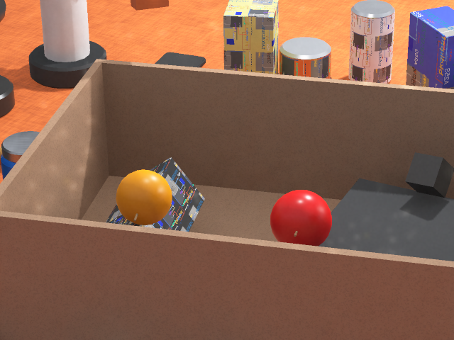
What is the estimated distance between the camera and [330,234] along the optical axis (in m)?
1.489

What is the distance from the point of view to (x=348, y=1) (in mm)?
2301

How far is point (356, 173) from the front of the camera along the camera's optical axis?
1660mm

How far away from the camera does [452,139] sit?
5.270 feet

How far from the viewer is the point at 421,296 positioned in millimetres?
1263

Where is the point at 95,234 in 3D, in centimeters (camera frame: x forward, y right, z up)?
(131.5, -13.4, -6.5)

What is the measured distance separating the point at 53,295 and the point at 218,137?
0.399m

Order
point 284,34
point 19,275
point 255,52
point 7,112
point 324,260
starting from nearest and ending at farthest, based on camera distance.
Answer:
point 324,260, point 19,275, point 255,52, point 7,112, point 284,34

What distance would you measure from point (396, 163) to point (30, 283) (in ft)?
1.706

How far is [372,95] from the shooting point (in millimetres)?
1602

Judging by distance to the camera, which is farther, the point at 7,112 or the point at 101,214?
the point at 7,112

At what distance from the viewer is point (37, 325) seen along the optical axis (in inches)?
54.73

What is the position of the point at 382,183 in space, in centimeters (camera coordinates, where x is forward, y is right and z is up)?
(165.8, 20.0, -1.7)

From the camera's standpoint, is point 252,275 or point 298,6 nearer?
point 252,275

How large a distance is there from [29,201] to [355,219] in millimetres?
379

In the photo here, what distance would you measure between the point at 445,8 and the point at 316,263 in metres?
0.687

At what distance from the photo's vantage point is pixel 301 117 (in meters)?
1.640
